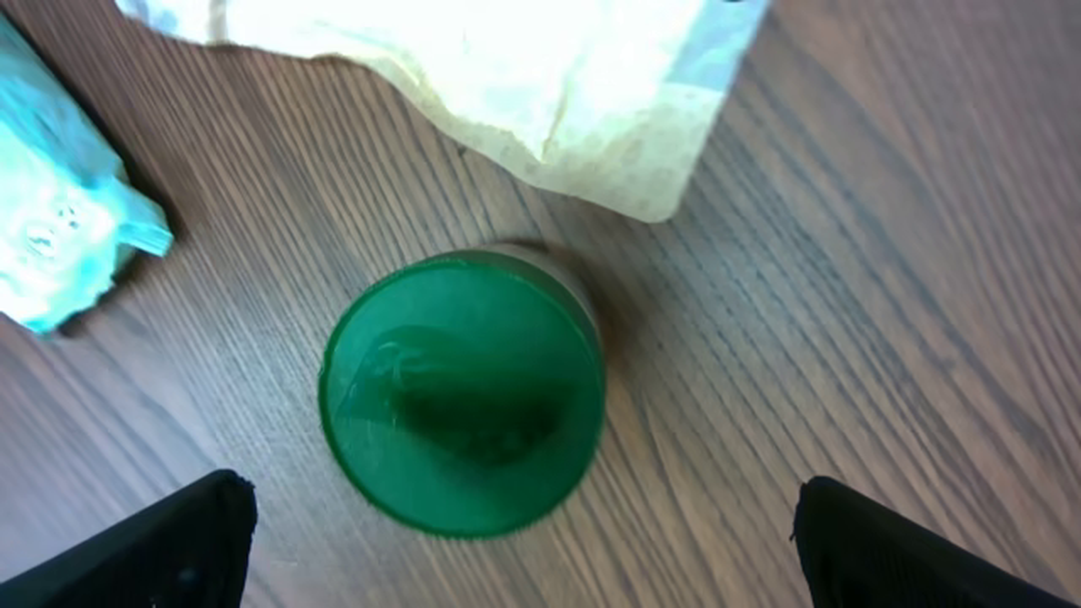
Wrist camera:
> Would a hand coming straight in from the right edge of the frame pass the teal packet at (80, 220)'s horizontal position before reaching the green cap at (463, 372)'s?
No
> If the teal packet at (80, 220) were nudged slightly leftward in the image, would it get farther sideways from the green cap at (463, 372)?
Yes
